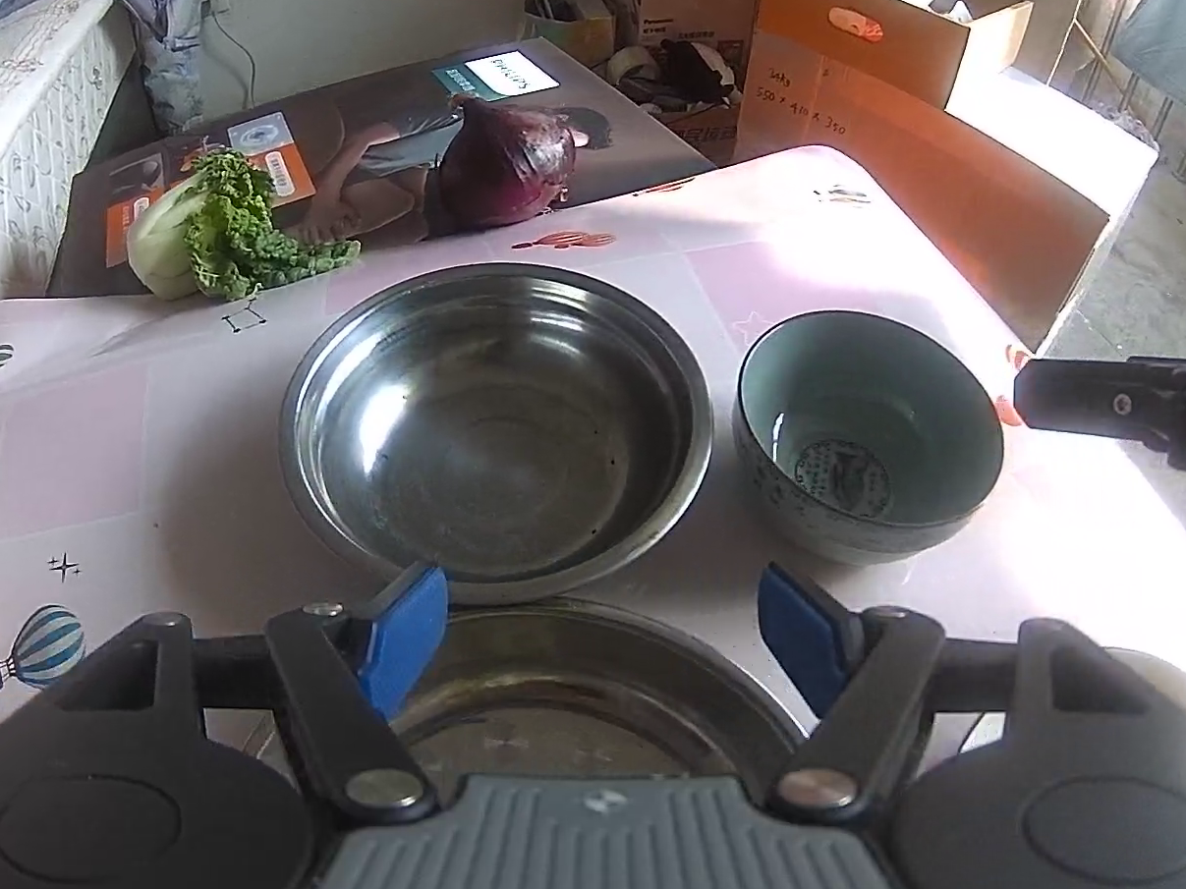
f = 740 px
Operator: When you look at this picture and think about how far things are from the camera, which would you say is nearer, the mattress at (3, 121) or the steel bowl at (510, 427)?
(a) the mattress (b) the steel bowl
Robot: (b) the steel bowl
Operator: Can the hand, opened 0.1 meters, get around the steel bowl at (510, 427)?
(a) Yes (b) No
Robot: (b) No
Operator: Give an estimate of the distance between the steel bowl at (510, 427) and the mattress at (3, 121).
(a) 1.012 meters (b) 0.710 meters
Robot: (b) 0.710 meters
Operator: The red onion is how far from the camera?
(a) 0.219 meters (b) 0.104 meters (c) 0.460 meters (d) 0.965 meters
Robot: (c) 0.460 meters
